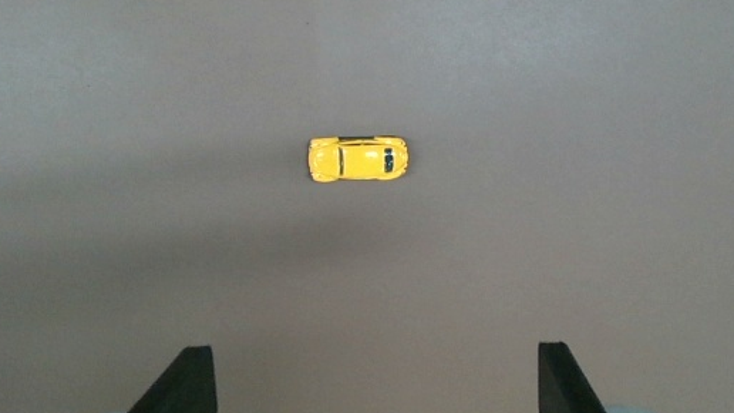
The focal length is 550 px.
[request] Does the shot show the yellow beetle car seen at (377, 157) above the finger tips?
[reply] Yes.
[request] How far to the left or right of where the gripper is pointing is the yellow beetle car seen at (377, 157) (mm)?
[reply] 23 mm to the left, roughly.
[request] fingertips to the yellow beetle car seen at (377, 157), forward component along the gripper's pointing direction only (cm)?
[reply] The yellow beetle car seen at (377, 157): 40.1 cm.
